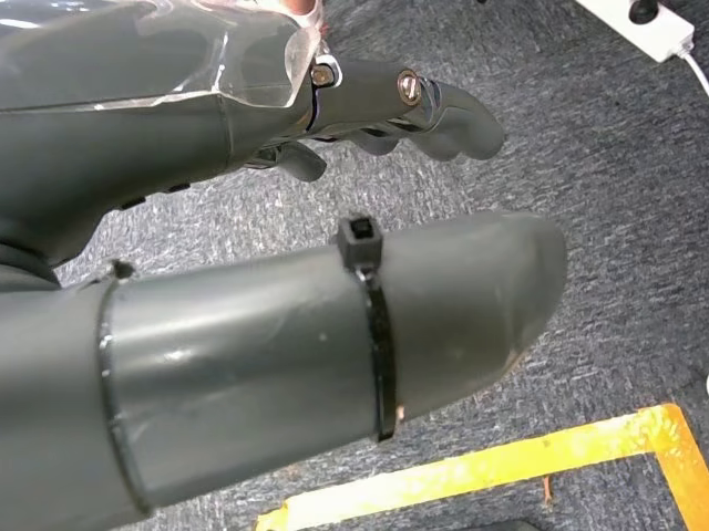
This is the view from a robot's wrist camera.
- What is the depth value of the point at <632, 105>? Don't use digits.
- Sixty-two centimetres
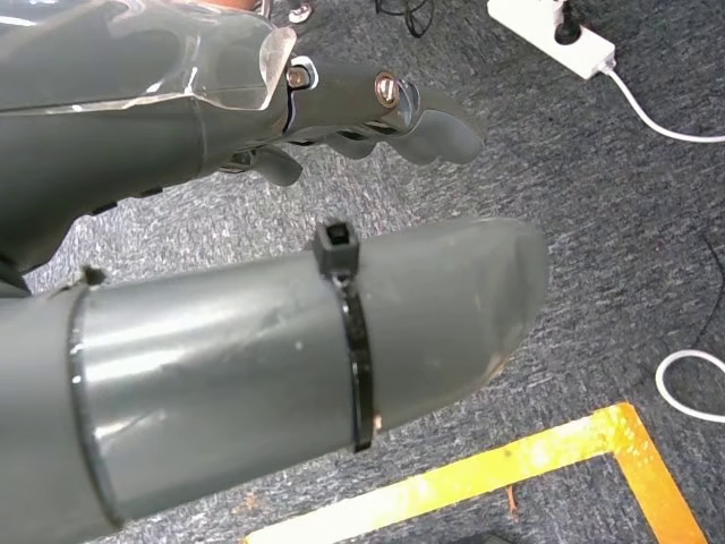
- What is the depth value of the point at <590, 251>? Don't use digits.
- Sixty-one centimetres
